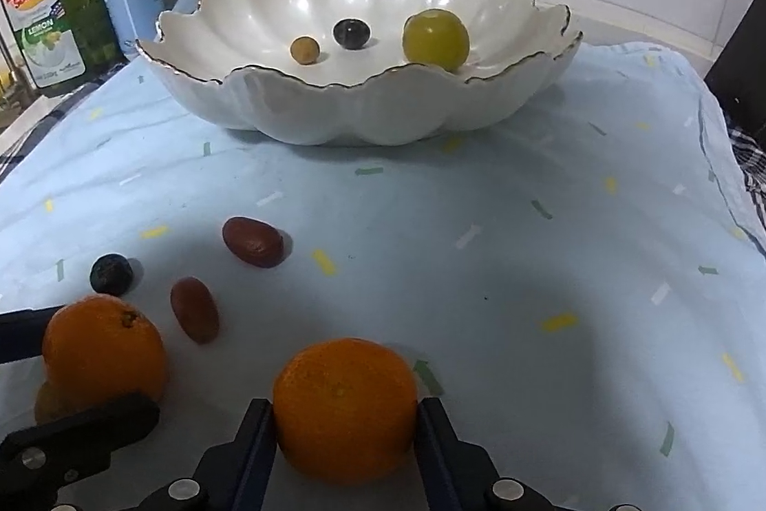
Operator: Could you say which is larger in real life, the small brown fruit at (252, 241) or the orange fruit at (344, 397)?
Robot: orange fruit
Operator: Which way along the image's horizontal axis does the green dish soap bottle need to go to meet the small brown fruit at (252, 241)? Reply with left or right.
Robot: right
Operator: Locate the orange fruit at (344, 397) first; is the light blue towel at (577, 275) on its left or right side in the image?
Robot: right
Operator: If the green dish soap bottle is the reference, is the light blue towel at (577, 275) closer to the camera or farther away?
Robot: closer
